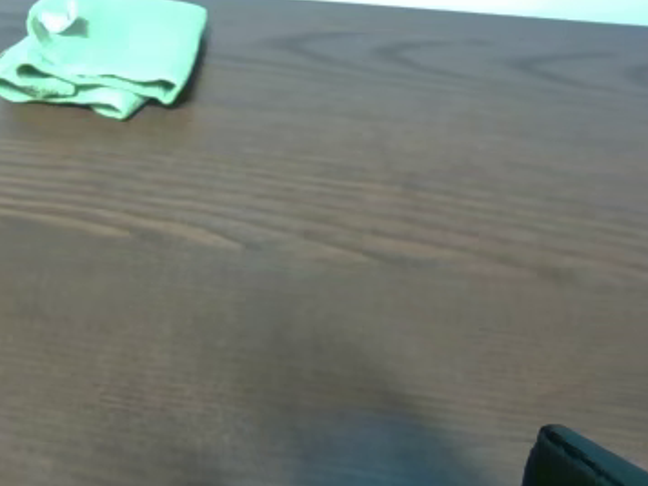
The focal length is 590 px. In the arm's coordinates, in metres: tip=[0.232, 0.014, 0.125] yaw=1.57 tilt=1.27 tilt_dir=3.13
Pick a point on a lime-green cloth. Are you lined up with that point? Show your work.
Lime-green cloth: at (106, 51)
Where the gripper would land if it went straight down: below the picture
Error right in the picture ≈ -0.100 m
Error up in the picture ≈ 0.359 m
Picture right, in the arm's axes = (cos(yaw), sin(yaw)) = (cos(1.57), sin(1.57)) = (0.001, 1.000)
Picture up, in the arm's axes = (-sin(yaw), cos(yaw)) = (-1.000, 0.001)
Move = error right × picture right + error up × picture up = -0.100 × (0.001, 1.000) + 0.359 × (-1.000, 0.001) = (-0.359, -0.100) m
Goal = tip + move = (0.232, 0.014) + (-0.359, -0.100) = (-0.127, -0.086) m
Length of the move = √((-0.359)² + (-0.100)²) = 0.373 m
Lined up (within 0.02 m)? 0.373 ≥ 0.02, so no
